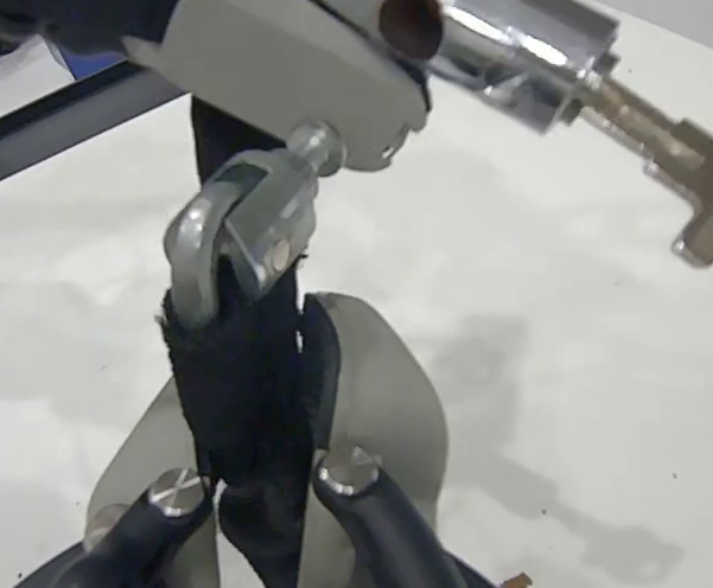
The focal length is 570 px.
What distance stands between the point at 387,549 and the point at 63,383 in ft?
0.926

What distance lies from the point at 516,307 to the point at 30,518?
0.259 metres

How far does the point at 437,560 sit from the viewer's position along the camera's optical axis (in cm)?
7.6

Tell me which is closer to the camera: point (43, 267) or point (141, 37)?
point (141, 37)

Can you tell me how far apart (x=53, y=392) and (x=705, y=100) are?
43.4cm

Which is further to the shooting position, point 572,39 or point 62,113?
point 62,113

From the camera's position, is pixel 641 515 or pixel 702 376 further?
pixel 702 376

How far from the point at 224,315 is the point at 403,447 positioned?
38mm

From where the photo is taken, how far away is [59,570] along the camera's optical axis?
0.069 meters

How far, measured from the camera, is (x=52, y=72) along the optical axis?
2505 mm

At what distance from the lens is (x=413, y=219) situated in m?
0.348

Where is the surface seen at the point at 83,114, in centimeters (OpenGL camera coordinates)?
(-54.8, 36.0, -108.6)

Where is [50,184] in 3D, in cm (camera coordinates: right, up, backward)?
(-25.8, 9.3, -45.0)

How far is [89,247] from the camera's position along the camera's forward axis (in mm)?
382

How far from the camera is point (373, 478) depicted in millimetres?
85

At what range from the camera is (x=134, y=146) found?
0.468m

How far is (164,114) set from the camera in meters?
0.499
